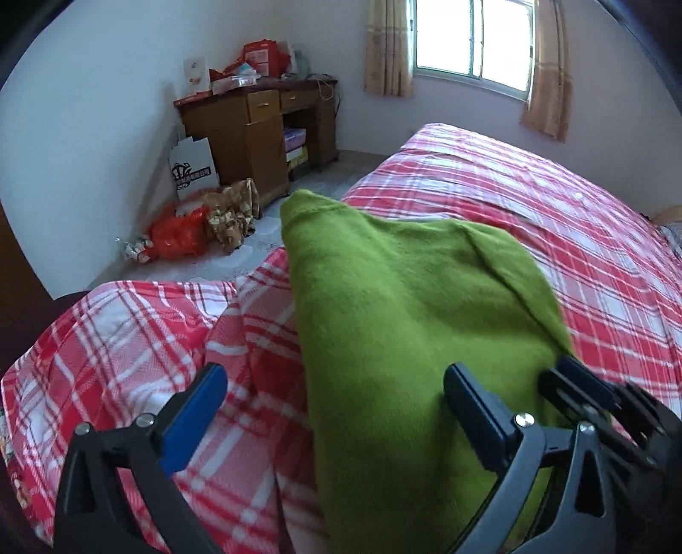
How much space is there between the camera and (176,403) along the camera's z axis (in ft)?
0.244

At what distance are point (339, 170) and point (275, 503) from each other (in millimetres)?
2117

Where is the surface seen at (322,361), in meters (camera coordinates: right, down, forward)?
(-0.005, 0.034, 0.120)

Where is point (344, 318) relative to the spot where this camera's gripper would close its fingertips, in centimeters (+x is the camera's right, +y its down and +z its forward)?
(0.6, -2.1, 0.0)

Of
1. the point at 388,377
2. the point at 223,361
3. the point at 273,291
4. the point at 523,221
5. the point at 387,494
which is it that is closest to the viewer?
the point at 387,494

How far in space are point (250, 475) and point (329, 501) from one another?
5.0cm

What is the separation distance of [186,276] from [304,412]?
1.190 meters

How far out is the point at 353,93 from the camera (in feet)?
5.513

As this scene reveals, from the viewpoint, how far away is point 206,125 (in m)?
1.148

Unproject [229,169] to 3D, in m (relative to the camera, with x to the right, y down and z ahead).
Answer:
(-0.600, -0.695, 1.316)

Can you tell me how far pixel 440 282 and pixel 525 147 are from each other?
2.154 meters

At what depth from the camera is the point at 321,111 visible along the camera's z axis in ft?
5.351

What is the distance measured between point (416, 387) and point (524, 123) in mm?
2200

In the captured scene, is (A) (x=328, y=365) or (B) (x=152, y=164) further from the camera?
(B) (x=152, y=164)

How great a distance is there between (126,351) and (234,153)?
1389 millimetres

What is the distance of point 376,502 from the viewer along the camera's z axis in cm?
7.7

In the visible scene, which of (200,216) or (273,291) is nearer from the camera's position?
(273,291)

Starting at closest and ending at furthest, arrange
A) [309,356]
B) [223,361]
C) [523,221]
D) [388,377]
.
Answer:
[388,377]
[309,356]
[223,361]
[523,221]

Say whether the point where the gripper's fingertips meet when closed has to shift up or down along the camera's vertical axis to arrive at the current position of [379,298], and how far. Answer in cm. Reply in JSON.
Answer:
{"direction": "up", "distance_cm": 3.0}

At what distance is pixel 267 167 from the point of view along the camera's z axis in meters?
1.360

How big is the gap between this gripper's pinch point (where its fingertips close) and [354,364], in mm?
21

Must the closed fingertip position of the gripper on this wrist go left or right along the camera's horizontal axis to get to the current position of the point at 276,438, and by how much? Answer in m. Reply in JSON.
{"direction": "left", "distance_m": 0.032}

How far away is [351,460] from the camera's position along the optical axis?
89 mm

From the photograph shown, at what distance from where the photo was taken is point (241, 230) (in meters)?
1.253

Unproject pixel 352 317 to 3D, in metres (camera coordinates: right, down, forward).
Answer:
(0.010, 0.014, 0.130)

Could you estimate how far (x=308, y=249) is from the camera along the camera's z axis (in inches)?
6.91

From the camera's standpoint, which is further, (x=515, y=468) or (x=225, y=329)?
(x=225, y=329)
